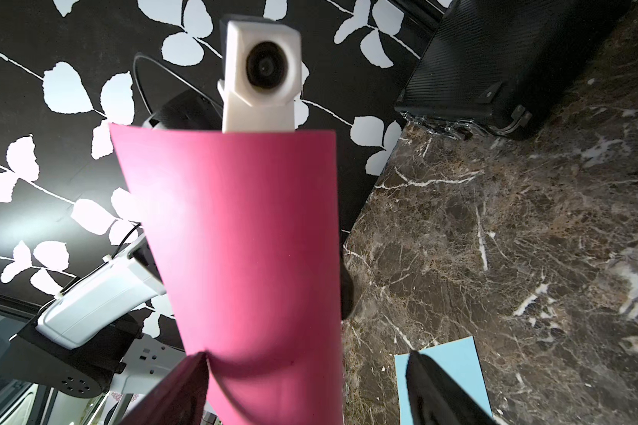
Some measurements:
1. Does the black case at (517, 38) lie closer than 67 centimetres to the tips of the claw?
yes
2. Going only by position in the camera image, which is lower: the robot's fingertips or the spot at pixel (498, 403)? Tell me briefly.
The spot at pixel (498, 403) is lower in the camera image.
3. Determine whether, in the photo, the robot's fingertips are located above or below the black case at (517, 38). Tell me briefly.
In the photo, the robot's fingertips are below the black case at (517, 38).
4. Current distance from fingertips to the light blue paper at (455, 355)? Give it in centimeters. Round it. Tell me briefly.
About 28 centimetres.
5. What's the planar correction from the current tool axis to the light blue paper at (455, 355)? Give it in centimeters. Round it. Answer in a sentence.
The gripper should go 17 centimetres to the right and 17 centimetres down.
